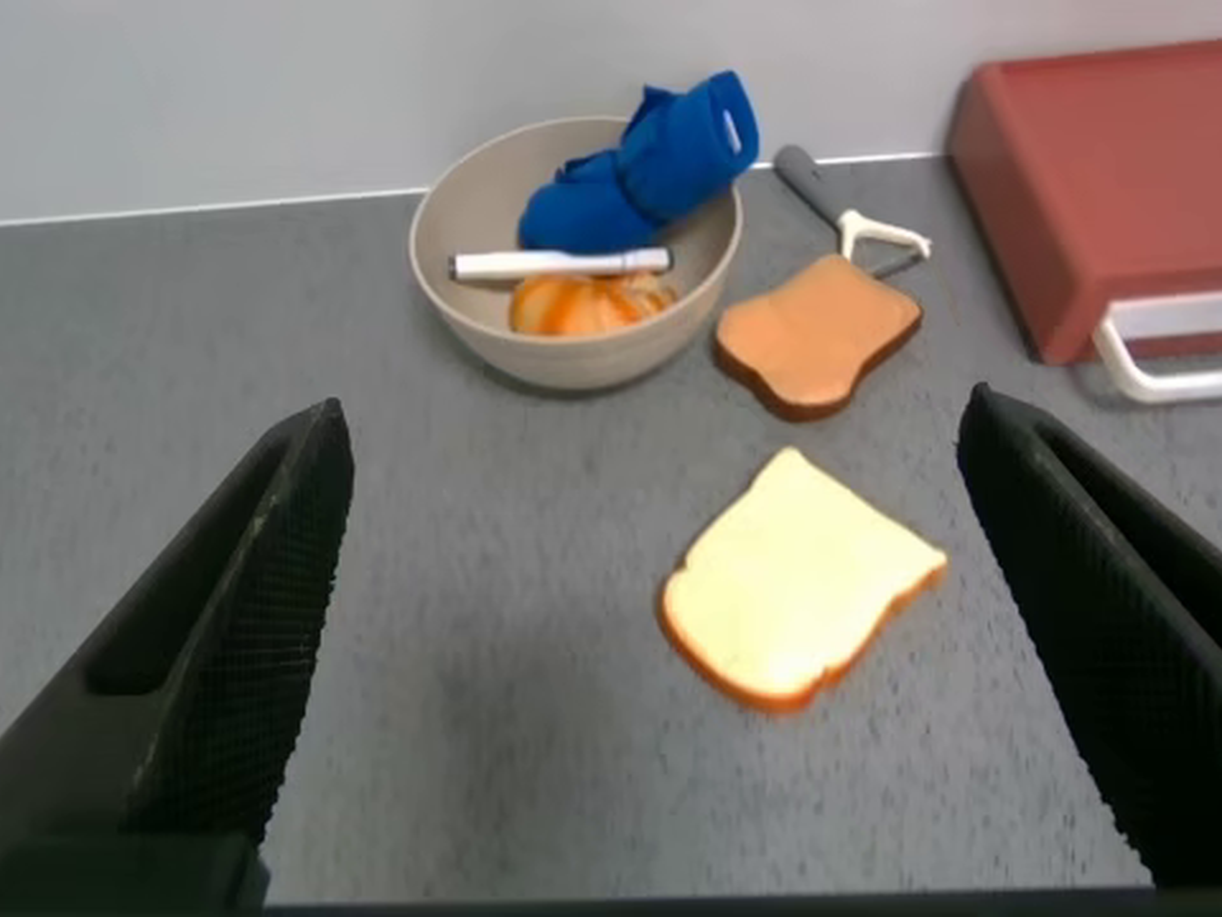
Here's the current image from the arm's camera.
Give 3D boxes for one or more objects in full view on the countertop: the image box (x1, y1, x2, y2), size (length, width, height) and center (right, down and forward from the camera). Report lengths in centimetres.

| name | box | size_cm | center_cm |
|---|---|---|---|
| beige bowl | [410, 117, 743, 390] | [20.0, 18.0, 9.2] | [-2.2, -11.1, 52.7] |

